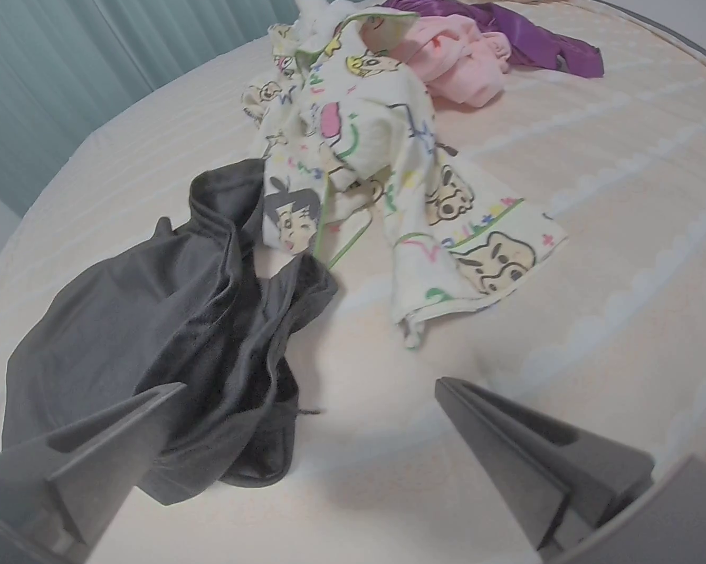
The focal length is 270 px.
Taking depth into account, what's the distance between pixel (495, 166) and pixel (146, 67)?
Best guess: 170.4 cm.
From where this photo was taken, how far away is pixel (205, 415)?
It's 11.4 cm away.
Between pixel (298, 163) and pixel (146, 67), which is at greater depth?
Pixel (146, 67) sits farther back.
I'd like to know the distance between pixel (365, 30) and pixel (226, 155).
They're about 21.0 cm apart.
